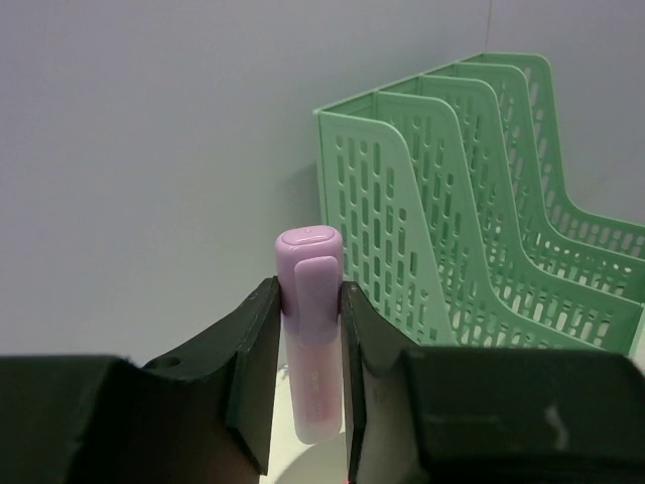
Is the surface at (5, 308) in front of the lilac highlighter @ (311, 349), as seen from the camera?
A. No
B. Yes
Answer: A. No
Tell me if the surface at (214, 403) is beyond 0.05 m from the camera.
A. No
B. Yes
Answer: B. Yes
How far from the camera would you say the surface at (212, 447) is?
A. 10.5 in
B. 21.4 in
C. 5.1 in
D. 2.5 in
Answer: D. 2.5 in
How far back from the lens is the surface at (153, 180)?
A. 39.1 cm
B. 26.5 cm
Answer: B. 26.5 cm
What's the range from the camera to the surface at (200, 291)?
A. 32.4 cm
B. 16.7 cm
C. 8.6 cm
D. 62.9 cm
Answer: A. 32.4 cm
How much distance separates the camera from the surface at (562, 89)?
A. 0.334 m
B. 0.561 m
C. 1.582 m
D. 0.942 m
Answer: B. 0.561 m
